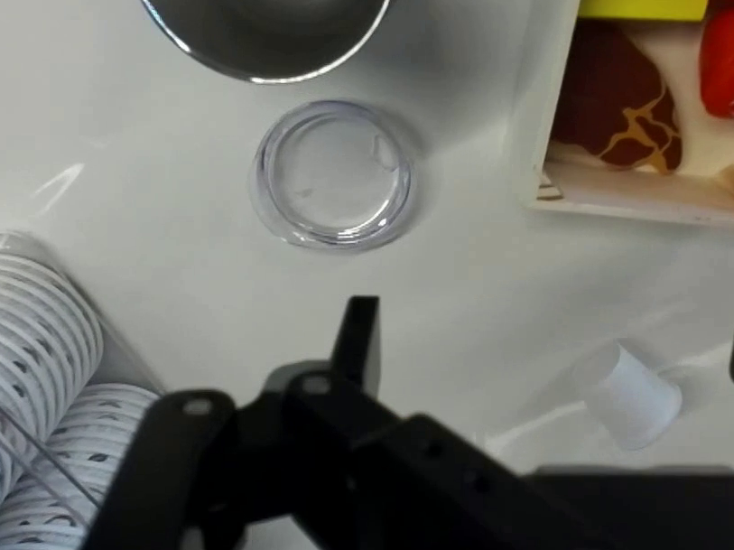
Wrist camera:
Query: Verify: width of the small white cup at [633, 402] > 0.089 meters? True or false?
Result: False.
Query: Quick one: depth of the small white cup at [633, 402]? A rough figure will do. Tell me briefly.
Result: From the lens, the small white cup at [633, 402] is about 0.39 meters away.
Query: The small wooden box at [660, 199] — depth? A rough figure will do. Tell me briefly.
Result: Looking through the camera, the small wooden box at [660, 199] is about 0.31 meters away.
